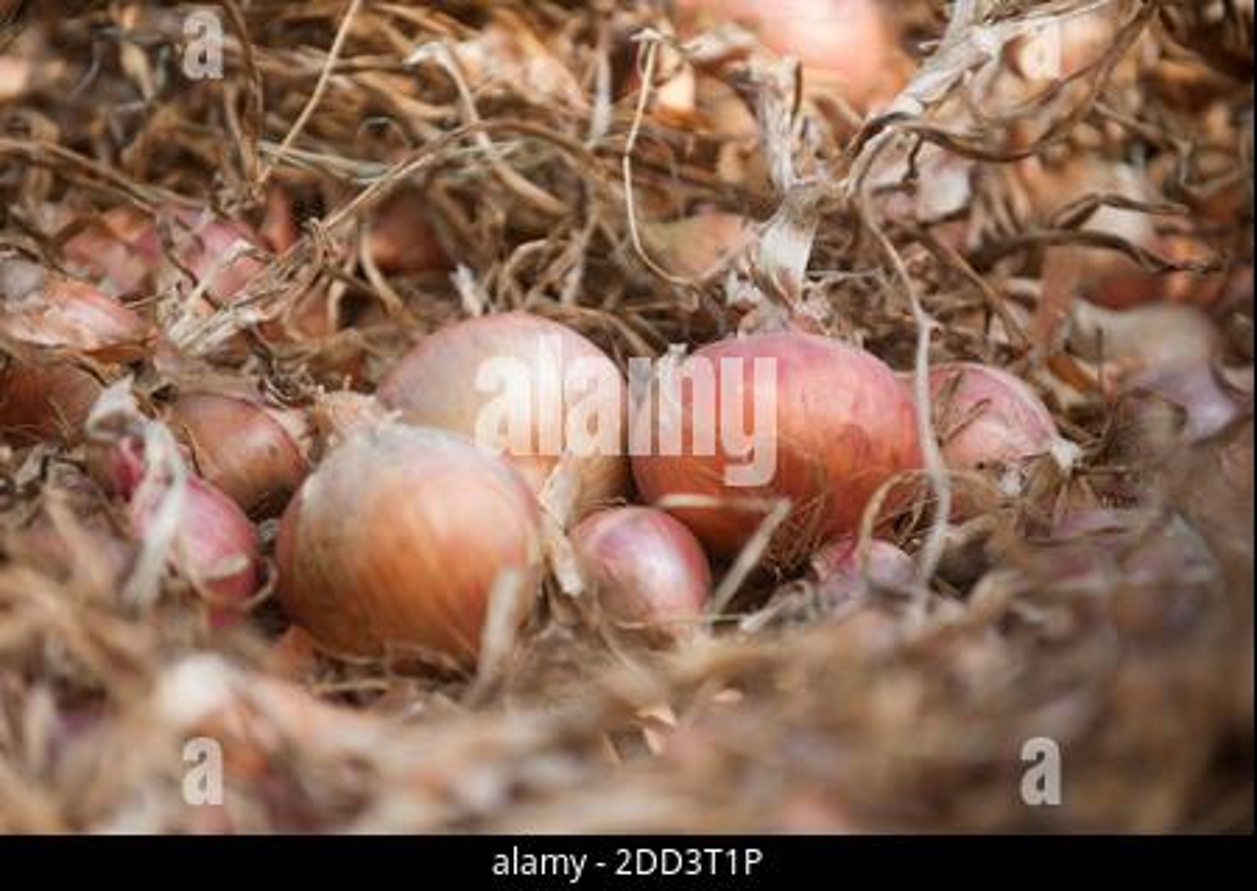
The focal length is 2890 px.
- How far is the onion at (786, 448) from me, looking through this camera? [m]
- About 0.747 meters
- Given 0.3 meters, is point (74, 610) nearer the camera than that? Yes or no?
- No
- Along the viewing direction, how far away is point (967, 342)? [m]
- About 0.879 meters
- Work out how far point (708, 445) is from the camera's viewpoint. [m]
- About 0.758 meters
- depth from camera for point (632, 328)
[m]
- About 0.870 meters
